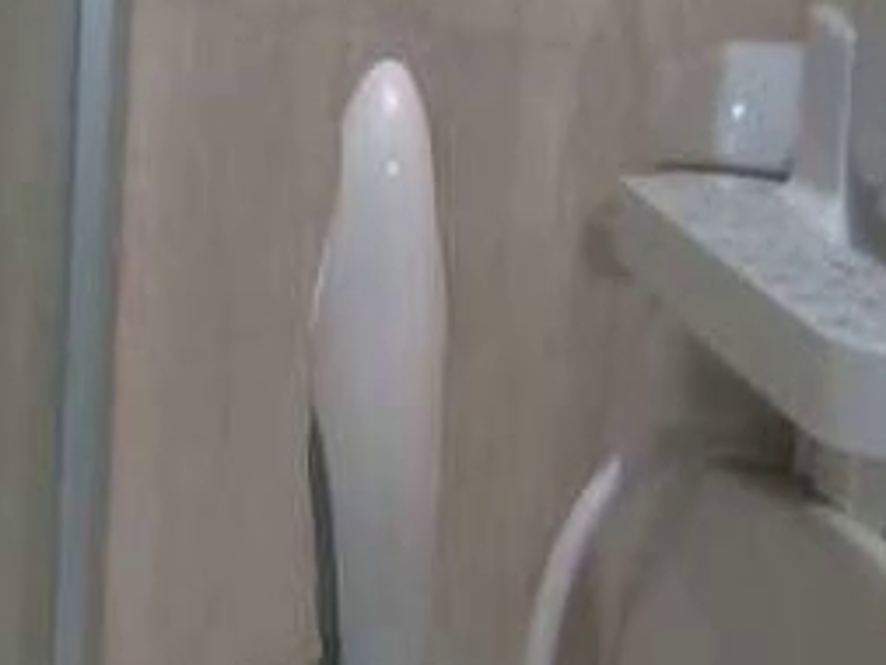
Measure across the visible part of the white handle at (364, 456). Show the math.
Physical size ≈ 2.0 cm
Edges: (313, 456), (439, 456)
Size in the image = 439 - 313 = 126 px
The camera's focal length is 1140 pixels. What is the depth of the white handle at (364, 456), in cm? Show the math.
Distance = focal length × physical size / size in the image = 1140 × 2.0 / 126 = 18.1 cm
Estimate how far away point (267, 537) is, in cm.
85.2
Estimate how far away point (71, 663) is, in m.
0.86
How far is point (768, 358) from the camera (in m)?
0.37
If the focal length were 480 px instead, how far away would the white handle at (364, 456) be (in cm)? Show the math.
Distance = focal length × physical size / size in the image = 480 × 2.0 / 126 = 7.6 cm
